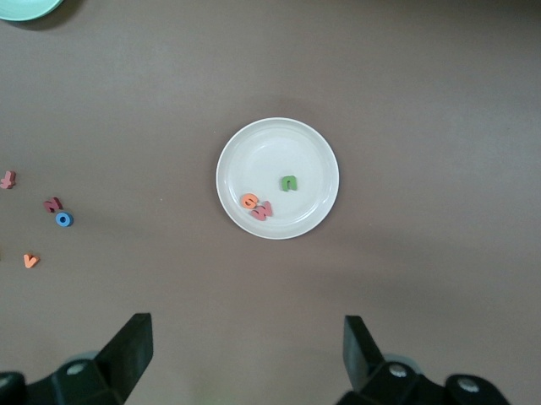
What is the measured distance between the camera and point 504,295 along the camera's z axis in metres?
0.580

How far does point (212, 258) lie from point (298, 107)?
0.300 meters

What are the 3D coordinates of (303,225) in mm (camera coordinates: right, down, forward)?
(53, 37, 552)

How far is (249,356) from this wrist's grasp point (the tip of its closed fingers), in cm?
50.9

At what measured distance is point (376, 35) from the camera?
507 mm

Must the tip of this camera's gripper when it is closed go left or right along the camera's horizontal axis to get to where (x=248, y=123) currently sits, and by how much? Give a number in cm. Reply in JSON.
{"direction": "left", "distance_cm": 3.0}

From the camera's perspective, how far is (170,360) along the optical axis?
62.4 cm

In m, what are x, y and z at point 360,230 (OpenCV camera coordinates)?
(0.152, 0.047, 0.566)

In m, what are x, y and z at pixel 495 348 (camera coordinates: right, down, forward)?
(0.412, 0.268, 0.598)

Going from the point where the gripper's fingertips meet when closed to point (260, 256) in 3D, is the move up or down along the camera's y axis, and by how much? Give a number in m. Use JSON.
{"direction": "down", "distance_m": 0.033}

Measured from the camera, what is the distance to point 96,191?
56.7cm

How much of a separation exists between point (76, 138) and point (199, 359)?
0.457 m

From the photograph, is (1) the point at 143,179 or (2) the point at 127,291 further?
(2) the point at 127,291

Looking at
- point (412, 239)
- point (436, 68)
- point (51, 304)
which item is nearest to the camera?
point (436, 68)

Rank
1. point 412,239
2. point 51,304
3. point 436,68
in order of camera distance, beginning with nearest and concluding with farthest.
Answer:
1. point 436,68
2. point 412,239
3. point 51,304

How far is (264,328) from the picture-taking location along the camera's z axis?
23.84 inches

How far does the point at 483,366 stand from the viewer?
1.985 feet

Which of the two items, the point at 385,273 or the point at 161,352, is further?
the point at 161,352

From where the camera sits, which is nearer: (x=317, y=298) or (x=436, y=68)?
(x=436, y=68)

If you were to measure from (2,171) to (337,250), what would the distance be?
0.600 m

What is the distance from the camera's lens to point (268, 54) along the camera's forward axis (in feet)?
1.696

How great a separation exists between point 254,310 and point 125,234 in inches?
10.63

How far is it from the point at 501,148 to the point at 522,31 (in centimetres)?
17.9

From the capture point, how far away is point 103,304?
0.607 metres

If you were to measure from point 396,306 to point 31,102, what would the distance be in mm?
723

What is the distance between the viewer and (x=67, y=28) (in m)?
0.518

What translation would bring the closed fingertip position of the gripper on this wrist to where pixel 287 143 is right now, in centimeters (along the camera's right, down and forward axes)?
(3.5, -15.8, 37.0)
